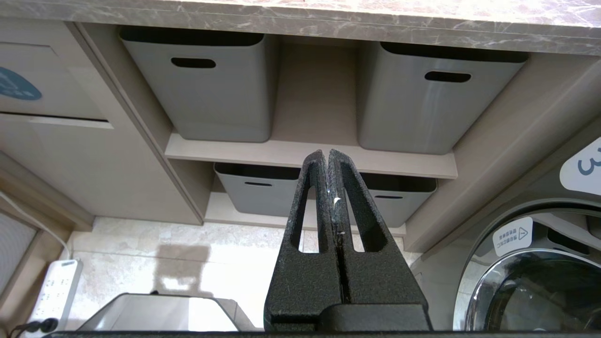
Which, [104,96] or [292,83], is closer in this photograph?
[104,96]

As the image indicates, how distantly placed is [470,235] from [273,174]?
0.530m

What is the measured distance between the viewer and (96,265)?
1.036 meters

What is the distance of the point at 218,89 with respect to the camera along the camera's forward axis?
59.7 cm

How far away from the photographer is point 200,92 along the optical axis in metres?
0.605

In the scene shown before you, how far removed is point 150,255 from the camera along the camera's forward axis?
3.477ft

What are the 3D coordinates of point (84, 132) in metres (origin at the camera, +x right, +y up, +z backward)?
(-0.477, 0.078, -0.662)

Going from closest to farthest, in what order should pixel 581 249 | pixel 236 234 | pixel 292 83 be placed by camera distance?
pixel 581 249 < pixel 292 83 < pixel 236 234

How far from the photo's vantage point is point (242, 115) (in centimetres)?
67.0

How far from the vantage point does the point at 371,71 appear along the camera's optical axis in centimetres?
58.6

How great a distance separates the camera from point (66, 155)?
2.462 ft

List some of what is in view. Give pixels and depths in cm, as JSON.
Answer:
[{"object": "power strip", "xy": [57, 287], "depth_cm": 96.8}, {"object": "washing machine", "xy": [540, 272], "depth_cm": 50.7}]

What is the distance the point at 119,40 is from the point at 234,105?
22.8 cm

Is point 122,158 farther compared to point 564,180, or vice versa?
point 122,158

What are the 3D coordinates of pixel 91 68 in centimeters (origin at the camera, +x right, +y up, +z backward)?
(-34.8, 16.5, -50.0)

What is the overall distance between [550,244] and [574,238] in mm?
40

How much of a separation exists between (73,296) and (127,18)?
1.007 m

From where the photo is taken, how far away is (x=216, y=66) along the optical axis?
21.36 inches
